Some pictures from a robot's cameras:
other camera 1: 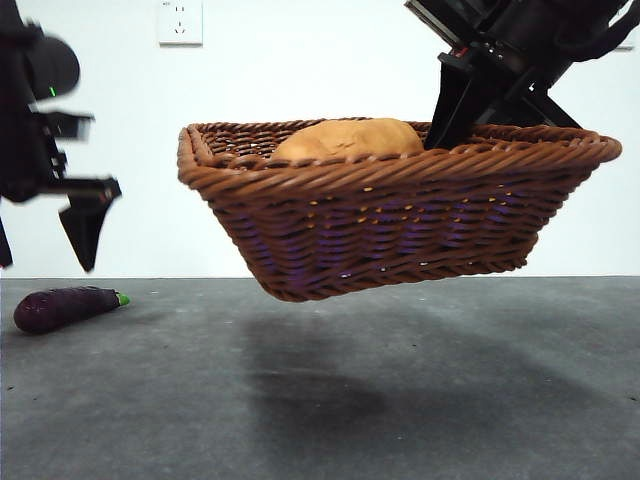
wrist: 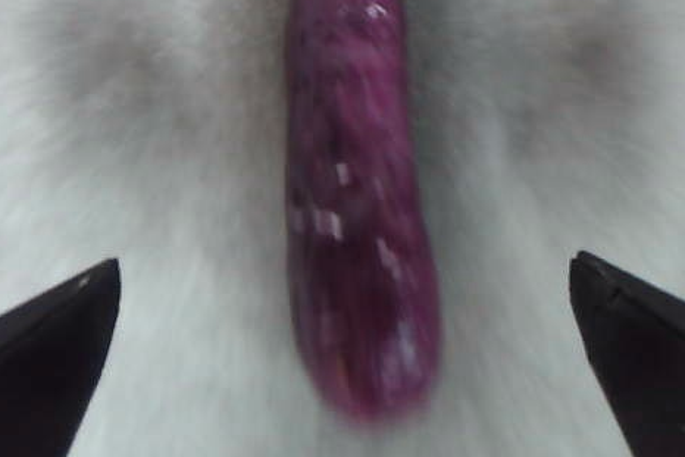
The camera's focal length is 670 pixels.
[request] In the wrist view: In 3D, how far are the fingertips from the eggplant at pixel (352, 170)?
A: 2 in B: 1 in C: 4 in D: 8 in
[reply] A: 2 in
